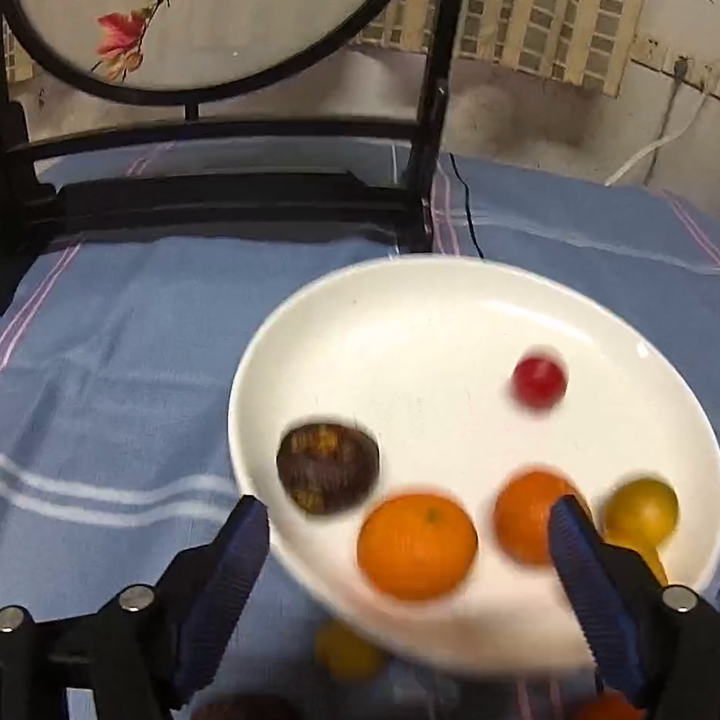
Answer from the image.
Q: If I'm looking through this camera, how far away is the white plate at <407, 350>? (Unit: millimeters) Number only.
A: 280
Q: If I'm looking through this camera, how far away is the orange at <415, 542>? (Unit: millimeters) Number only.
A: 158
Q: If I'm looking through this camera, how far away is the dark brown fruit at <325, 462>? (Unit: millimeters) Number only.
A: 187
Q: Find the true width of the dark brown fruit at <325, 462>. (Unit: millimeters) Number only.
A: 42
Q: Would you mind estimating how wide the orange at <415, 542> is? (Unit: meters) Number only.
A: 0.043
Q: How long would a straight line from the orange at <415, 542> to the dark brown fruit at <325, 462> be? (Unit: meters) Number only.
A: 0.052
